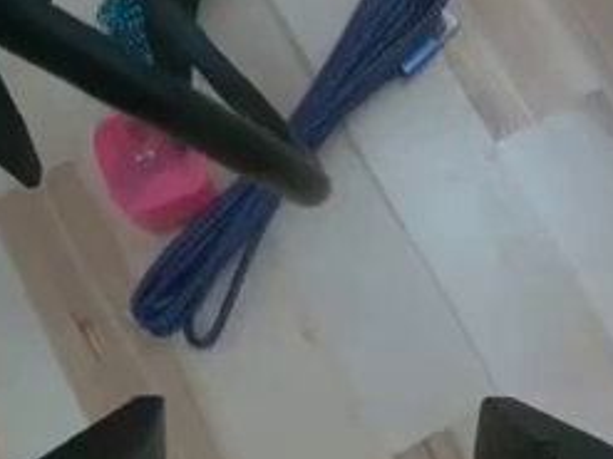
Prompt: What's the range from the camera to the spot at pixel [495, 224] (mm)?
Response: 295 mm

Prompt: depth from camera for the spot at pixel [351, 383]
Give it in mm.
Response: 283 mm

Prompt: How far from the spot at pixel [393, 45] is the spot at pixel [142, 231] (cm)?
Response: 11.3 cm

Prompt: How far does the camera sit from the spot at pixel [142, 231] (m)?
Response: 0.295 m

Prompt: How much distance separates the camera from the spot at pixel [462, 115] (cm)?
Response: 30.4 cm

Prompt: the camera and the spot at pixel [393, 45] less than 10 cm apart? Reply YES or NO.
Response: NO

